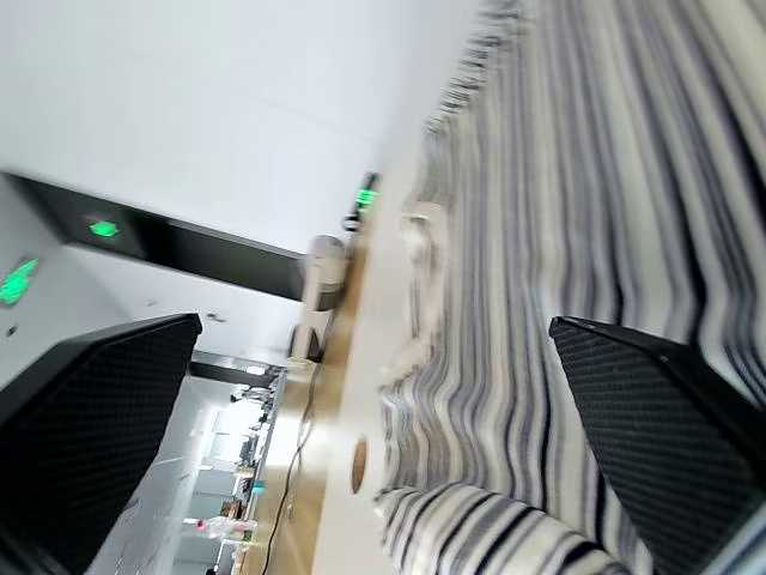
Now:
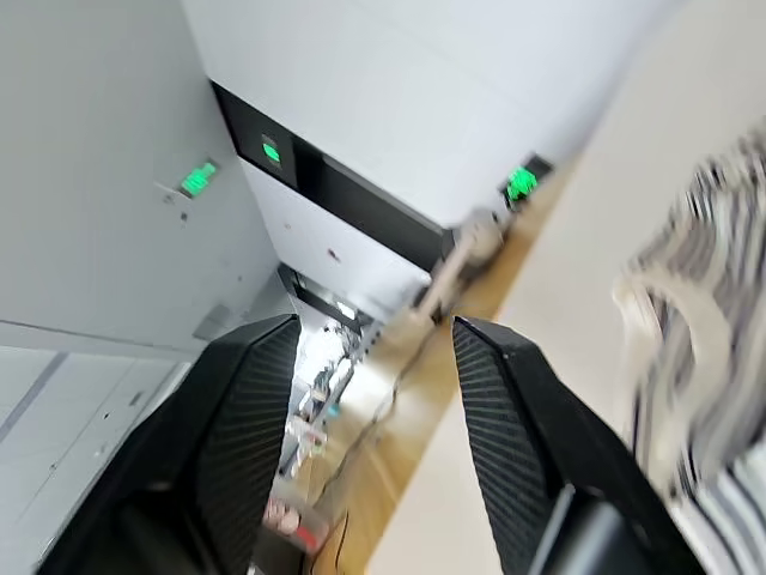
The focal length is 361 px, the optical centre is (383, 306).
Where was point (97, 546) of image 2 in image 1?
on the gripper
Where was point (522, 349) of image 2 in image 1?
on the gripper
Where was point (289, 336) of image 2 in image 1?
on the gripper
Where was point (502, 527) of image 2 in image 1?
on the gripper
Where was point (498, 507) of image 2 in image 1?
on the gripper
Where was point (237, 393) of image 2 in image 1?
on the gripper
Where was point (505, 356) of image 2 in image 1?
on the gripper
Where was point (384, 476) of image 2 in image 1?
[298, 552]
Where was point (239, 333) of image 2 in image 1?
on the gripper
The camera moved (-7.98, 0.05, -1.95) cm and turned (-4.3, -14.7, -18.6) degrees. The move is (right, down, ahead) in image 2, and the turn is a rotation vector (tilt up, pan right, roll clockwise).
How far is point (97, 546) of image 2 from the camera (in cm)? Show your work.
In image 1: it moves with the camera, so can't triangulate
Depth by eye ≈ 4.6 cm
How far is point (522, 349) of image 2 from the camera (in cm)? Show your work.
In image 1: it moves with the camera, so can't triangulate
Depth by eye ≈ 7.2 cm
